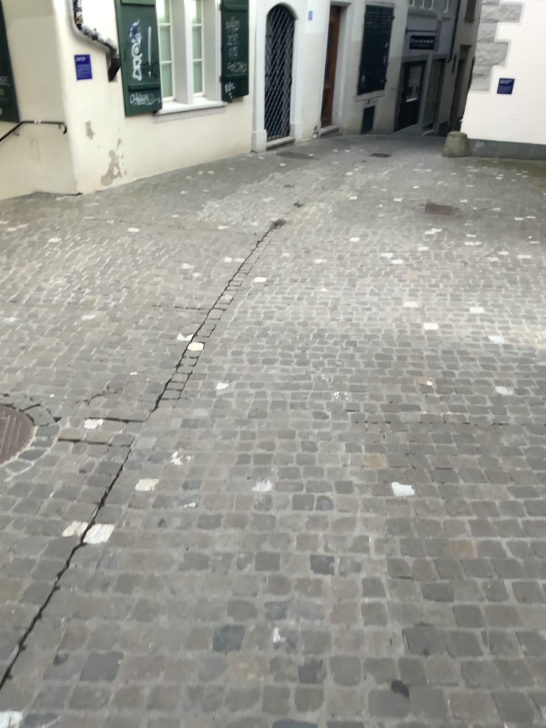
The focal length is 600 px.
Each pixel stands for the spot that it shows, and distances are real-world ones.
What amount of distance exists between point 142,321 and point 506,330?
2448mm

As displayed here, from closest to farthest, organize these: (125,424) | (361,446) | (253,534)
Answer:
(253,534)
(361,446)
(125,424)

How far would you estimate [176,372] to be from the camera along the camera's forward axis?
348cm

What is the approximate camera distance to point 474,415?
299cm

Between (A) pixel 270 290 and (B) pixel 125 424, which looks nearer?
(B) pixel 125 424

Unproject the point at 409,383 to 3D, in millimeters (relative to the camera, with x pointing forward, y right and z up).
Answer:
(3318, 758, -153)

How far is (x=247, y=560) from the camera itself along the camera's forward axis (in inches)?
81.1

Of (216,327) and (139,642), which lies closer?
(139,642)

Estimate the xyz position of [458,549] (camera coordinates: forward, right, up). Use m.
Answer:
(2.09, 0.65, -0.67)

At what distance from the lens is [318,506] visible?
2334mm

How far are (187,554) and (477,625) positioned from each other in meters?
0.96

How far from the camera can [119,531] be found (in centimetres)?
221

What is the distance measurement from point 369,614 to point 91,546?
3.25 ft

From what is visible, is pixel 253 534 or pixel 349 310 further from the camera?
pixel 349 310

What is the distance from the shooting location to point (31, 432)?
9.25ft

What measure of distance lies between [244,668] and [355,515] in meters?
0.78

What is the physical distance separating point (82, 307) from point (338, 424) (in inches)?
89.9

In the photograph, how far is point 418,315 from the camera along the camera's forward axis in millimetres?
4219

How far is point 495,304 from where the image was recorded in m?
4.41

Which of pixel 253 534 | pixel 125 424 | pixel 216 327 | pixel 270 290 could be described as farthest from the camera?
pixel 270 290

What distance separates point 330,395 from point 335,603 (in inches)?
57.0

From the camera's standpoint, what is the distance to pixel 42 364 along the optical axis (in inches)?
138

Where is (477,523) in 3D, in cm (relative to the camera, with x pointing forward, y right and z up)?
(222, 76, -62)
